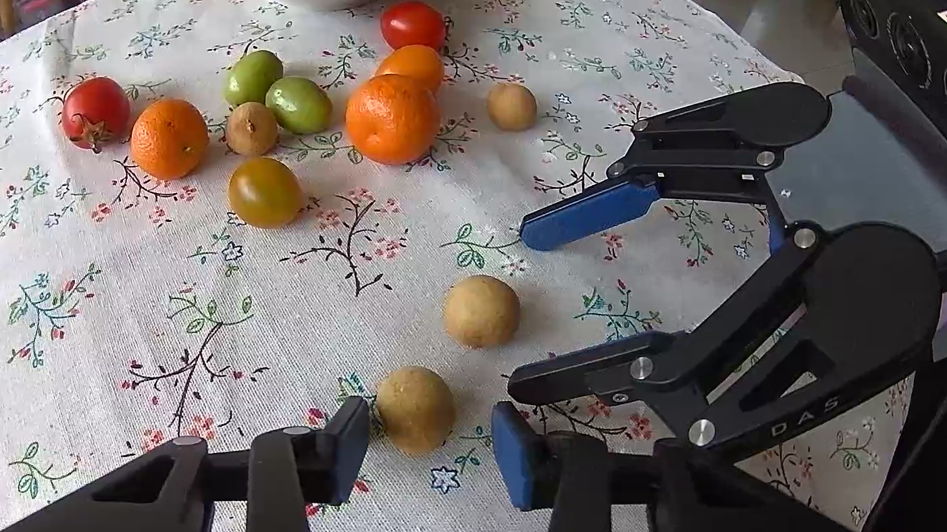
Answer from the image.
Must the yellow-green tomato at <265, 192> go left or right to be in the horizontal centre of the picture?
right
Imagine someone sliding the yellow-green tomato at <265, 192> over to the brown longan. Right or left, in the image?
right
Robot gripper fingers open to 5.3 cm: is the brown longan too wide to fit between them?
No
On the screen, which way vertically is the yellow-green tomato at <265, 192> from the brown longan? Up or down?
up
